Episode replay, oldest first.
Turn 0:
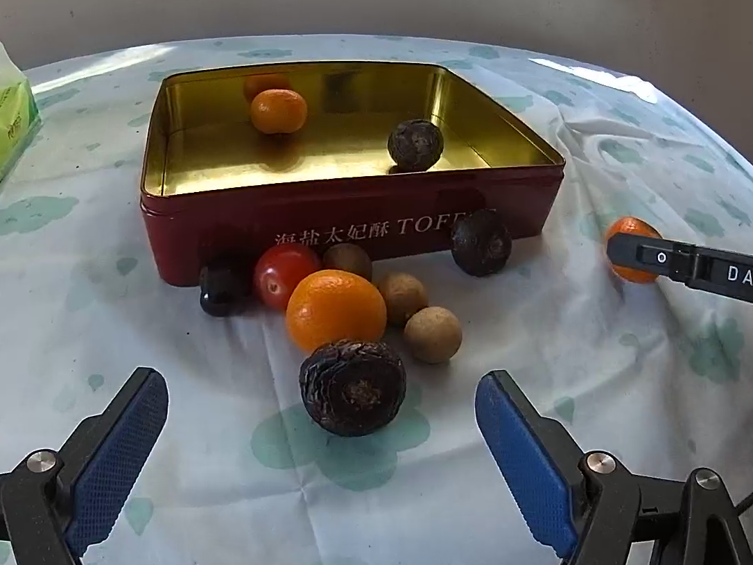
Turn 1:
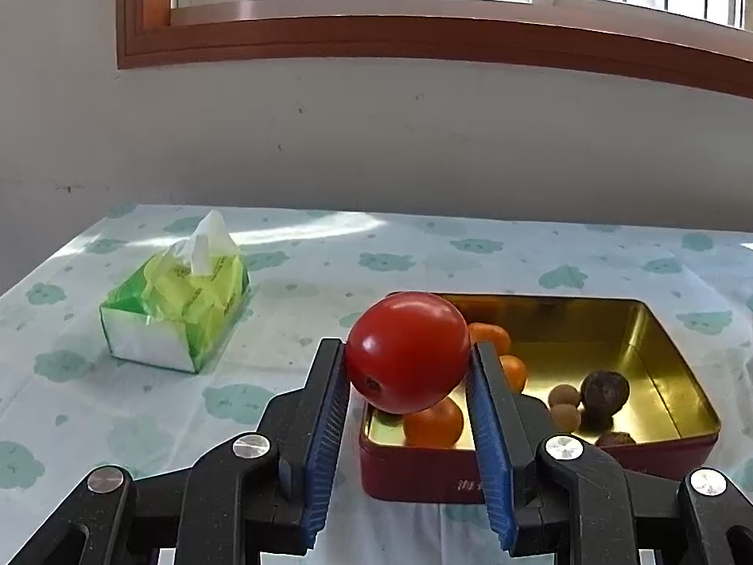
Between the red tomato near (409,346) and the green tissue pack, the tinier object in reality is the red tomato.
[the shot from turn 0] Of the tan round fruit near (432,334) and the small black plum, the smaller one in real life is the tan round fruit.
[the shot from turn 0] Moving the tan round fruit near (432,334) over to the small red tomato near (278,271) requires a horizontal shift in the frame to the left.
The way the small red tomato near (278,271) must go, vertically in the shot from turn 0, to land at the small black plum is down.
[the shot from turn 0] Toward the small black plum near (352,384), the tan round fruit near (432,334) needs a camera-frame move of 1.3 inches to the left, 0.5 inches down and 0.9 inches back.
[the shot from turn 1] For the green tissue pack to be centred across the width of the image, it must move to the right.
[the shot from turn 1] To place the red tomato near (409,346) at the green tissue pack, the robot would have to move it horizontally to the left in the image.
